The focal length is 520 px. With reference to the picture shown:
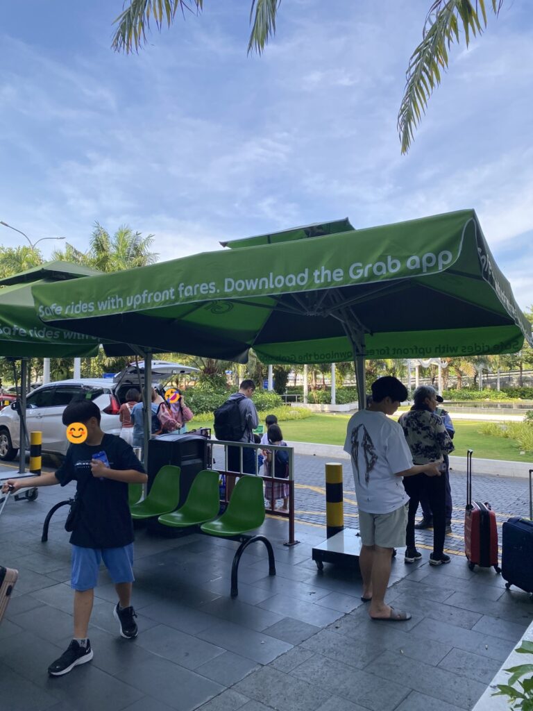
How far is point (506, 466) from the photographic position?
11.1m

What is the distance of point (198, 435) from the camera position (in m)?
7.09

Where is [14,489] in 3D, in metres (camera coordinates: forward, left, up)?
(3.37, 1.62, -0.86)

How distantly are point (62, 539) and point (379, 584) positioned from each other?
382cm

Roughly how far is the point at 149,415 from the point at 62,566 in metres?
1.87

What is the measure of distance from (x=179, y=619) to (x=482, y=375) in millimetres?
57571

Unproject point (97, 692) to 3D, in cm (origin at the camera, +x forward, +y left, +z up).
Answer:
(295, 95, -190)

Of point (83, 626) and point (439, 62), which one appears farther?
point (439, 62)

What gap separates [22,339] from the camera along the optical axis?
17.2 feet

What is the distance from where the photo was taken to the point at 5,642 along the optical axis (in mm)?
3545

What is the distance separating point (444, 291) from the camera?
14.2 feet

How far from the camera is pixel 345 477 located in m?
10.9

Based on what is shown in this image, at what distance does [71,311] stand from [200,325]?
1909mm

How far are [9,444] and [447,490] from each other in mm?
10156

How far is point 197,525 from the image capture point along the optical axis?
5.01 metres

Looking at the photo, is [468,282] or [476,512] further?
[476,512]

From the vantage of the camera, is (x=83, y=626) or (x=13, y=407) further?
(x=13, y=407)

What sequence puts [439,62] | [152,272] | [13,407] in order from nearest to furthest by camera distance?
[152,272], [439,62], [13,407]

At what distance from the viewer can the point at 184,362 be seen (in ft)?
105

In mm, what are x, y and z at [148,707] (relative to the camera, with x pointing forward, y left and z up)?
(2812, 636, -1893)

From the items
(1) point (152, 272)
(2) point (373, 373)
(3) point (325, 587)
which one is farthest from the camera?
(2) point (373, 373)

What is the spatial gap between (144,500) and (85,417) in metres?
2.67

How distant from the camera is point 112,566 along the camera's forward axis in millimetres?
3410
